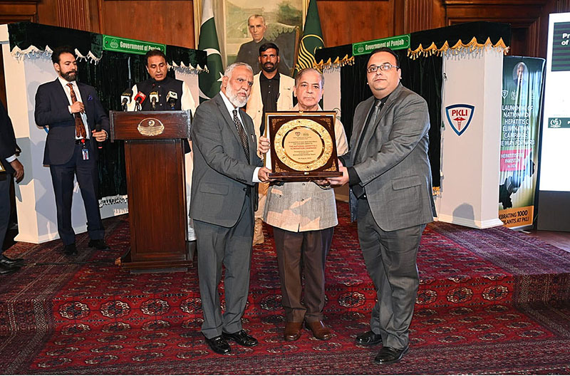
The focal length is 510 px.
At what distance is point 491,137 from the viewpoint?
5.55m

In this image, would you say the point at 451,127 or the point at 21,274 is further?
the point at 451,127

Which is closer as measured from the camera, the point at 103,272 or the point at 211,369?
the point at 211,369

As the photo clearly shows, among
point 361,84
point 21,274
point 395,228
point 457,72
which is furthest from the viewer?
point 361,84

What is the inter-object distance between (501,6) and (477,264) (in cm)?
516

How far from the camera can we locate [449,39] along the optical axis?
547 cm

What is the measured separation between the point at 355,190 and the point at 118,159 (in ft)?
14.3

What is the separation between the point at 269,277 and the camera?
404 cm

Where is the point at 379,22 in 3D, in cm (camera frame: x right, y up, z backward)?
(149, 262, -800)

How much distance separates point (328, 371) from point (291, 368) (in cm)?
22

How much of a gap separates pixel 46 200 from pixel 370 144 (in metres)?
3.82

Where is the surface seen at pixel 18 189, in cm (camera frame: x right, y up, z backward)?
(-274, -2, -520)

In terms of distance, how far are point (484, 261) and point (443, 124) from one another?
2043 millimetres

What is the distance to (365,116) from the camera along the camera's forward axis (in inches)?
117

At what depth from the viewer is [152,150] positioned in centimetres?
390

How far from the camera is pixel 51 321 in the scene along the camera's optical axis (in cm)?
355

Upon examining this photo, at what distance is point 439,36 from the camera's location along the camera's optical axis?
555cm

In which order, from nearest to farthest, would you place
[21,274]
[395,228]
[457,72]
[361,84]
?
1. [395,228]
2. [21,274]
3. [457,72]
4. [361,84]

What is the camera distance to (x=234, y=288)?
306cm

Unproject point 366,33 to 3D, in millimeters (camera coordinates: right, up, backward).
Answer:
(1294, 2458, -8023)

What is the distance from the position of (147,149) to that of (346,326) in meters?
1.98

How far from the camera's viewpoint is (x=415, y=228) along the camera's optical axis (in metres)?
2.78
